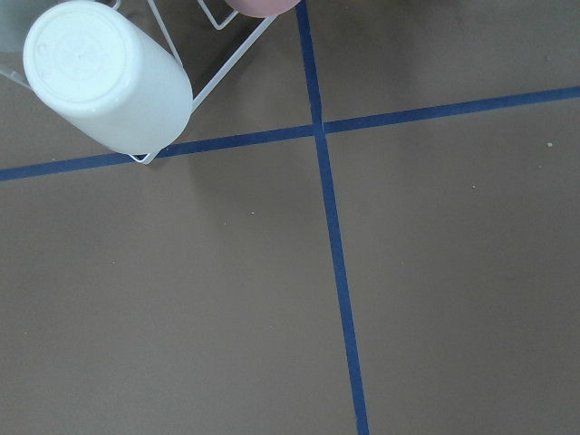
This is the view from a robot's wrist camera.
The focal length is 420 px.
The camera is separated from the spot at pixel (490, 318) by 36.3 cm.
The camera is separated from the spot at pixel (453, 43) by 36.2 cm.
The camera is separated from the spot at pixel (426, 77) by 36.1 cm.
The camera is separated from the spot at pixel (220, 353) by 36.0 cm.
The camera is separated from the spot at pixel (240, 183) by 36.0 cm.
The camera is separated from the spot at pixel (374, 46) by 36.1 cm.
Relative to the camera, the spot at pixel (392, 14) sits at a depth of 36.1 cm.
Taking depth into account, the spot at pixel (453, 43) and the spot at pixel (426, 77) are 3.7 cm apart.
